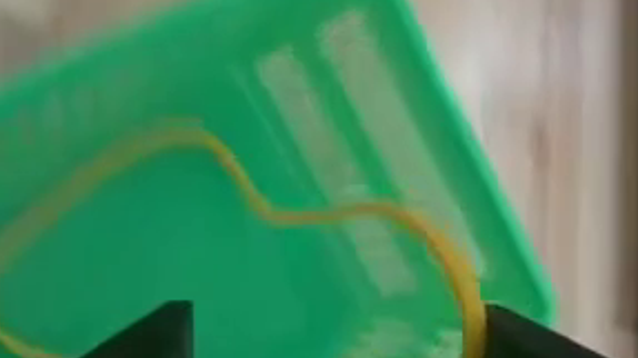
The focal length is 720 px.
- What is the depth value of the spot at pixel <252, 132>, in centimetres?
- 20.6 centimetres
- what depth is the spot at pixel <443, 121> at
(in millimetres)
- 179 millimetres
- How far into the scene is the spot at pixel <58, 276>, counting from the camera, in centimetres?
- 17.0 centimetres
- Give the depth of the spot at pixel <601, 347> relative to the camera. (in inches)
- 11.3 inches
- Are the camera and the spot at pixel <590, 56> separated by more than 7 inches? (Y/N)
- Y
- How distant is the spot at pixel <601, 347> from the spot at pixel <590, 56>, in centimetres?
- 12.0 centimetres
